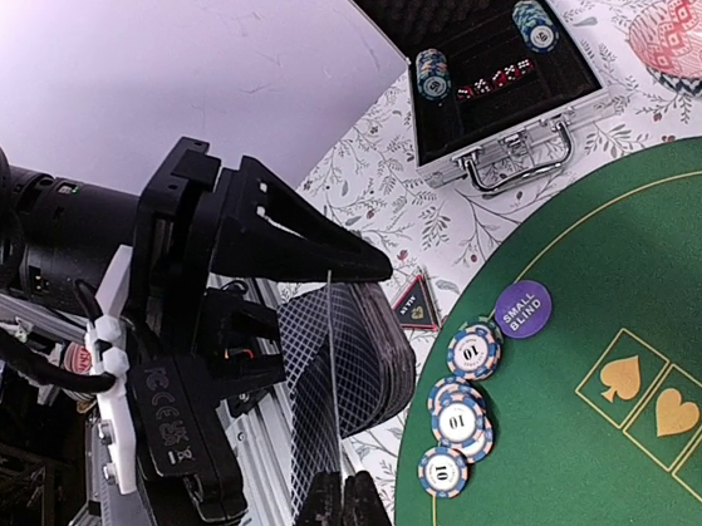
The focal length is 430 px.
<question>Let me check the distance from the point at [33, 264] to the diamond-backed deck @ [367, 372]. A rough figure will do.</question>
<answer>0.13 m.</answer>
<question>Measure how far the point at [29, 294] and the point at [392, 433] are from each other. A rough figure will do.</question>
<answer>0.29 m.</answer>
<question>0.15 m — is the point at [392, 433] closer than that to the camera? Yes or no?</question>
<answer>No.</answer>
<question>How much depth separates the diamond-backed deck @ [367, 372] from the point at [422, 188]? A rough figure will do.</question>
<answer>0.30 m.</answer>
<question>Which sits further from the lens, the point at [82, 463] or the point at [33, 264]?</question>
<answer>The point at [82, 463].</answer>
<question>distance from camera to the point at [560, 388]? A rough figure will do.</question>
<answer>0.26 m.</answer>
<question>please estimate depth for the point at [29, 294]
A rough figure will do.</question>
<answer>0.14 m.</answer>
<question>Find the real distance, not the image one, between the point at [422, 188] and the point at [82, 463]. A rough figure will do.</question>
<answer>3.81 m.</answer>
